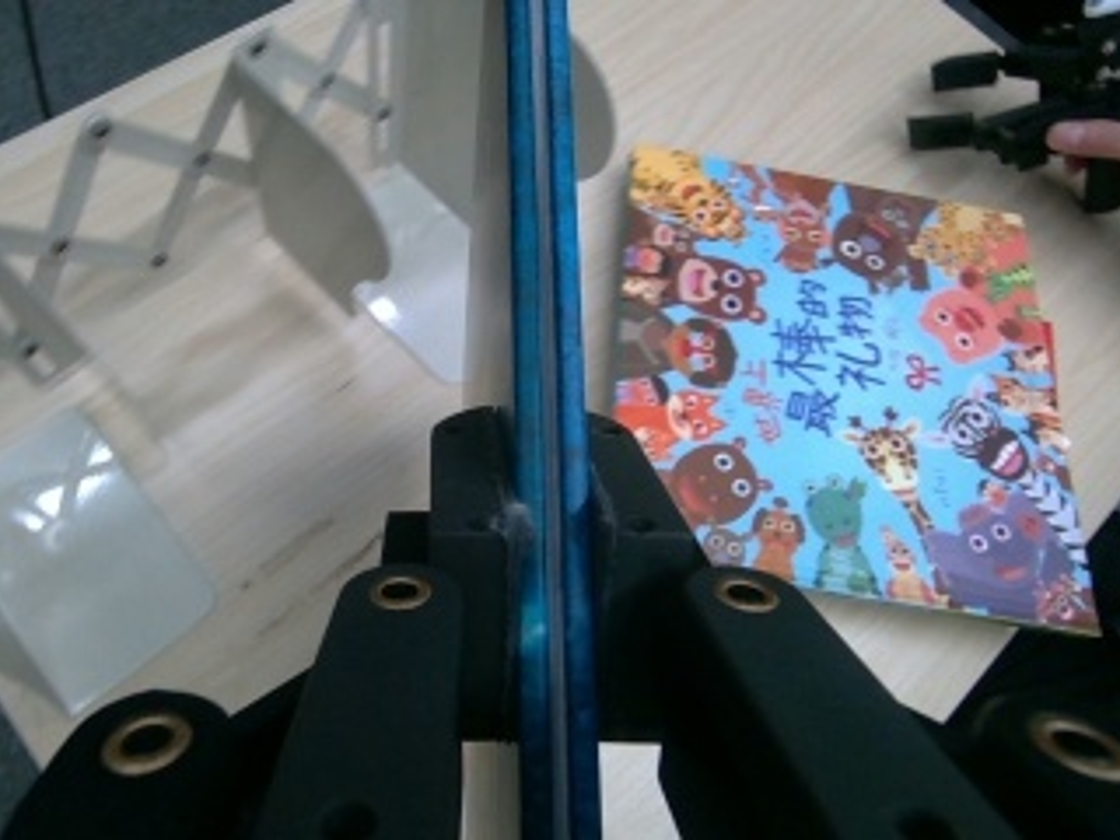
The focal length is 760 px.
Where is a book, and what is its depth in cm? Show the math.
Position in the image: (838, 404)
Edges: (615, 348), (1060, 422)
Size in pixels = sqrt((1060 - 615)**2 + (422 - 348)**2) = 451 px
Real size ~ 25.7 cm
Depth = focal length * real size / size in pixels = 760 * 25.7 / 451 = 43.3 cm
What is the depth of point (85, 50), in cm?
134.2
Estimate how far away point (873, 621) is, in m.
0.410
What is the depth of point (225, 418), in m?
0.415
